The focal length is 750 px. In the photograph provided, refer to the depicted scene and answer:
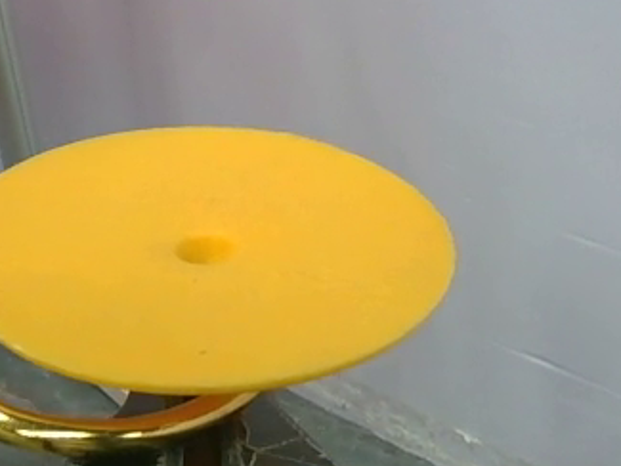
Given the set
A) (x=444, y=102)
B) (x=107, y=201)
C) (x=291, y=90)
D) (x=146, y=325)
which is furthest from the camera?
(x=291, y=90)

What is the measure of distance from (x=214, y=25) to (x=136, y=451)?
35.0 centimetres

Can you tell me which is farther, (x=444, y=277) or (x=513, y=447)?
(x=513, y=447)

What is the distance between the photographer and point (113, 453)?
8.5 cm

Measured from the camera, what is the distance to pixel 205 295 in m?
0.100

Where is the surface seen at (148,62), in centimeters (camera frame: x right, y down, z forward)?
(-9.8, -10.2, 44.5)

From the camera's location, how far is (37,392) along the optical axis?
0.452 meters

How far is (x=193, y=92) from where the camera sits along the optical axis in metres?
0.433

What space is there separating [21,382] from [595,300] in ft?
1.104

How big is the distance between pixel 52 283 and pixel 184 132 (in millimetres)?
48

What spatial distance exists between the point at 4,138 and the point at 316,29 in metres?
0.188

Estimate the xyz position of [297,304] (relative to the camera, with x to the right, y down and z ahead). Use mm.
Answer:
(-2, 9, 99)

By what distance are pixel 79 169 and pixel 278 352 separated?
0.055 metres

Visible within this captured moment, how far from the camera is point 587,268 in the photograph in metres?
0.344

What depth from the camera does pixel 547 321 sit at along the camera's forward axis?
365 mm

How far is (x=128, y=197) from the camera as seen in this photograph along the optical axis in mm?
118

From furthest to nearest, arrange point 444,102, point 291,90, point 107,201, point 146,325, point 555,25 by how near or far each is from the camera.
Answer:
point 291,90 → point 444,102 → point 555,25 → point 107,201 → point 146,325

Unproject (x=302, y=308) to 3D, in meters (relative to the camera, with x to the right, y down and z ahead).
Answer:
(-0.001, 0.010, 0.098)

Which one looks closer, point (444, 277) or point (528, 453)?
point (444, 277)

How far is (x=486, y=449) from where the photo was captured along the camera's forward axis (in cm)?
41.4

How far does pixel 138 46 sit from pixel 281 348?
388 millimetres

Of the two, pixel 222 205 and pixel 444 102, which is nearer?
pixel 222 205

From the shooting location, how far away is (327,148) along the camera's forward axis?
0.135 m
